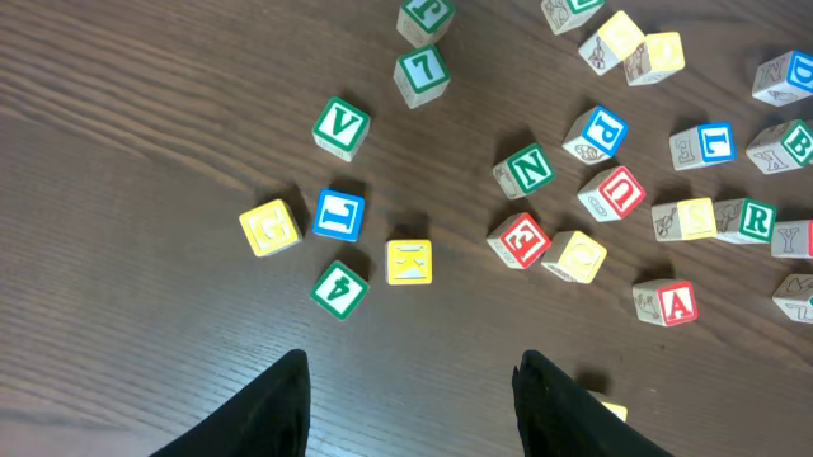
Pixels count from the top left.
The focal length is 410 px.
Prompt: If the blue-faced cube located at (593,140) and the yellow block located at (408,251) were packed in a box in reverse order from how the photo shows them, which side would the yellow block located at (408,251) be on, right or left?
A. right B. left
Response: A

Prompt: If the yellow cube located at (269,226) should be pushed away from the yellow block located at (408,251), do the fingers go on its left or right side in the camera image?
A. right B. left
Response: A

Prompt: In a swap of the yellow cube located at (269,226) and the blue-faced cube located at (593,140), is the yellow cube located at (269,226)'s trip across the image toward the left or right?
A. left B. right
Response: B

